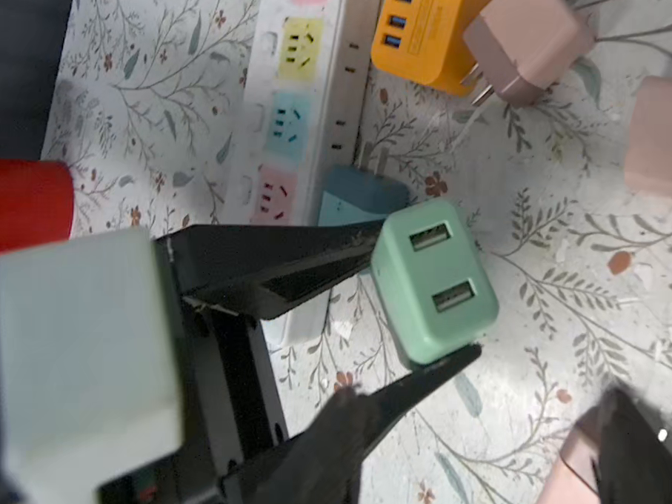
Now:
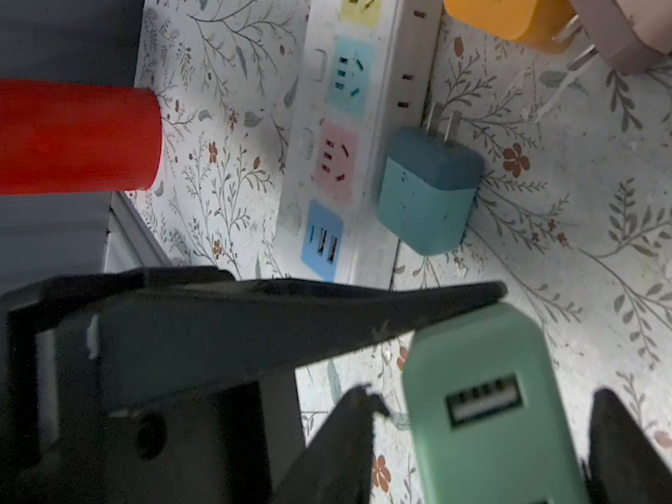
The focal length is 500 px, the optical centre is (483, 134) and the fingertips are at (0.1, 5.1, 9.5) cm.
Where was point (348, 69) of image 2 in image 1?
[286, 119]
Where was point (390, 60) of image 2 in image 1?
[325, 108]
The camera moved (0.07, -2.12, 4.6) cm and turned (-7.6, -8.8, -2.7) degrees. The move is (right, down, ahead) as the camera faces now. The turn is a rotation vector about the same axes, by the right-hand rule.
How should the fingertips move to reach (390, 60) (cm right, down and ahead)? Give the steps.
In image 1: (325, 108)
Lens distortion: small, but non-square pixels can throw off triangulation
Estimated depth: about 23.7 cm
Right of the camera: about -4.4 cm
Down from the camera: about -3.3 cm
From the fingertips = (right, down, depth) - fingertips = (-4.4, -3.3, 23.7) - (0.1, 5.1, 9.5) = (-4.5, -8.4, 14.2) cm
Between the fingers? no
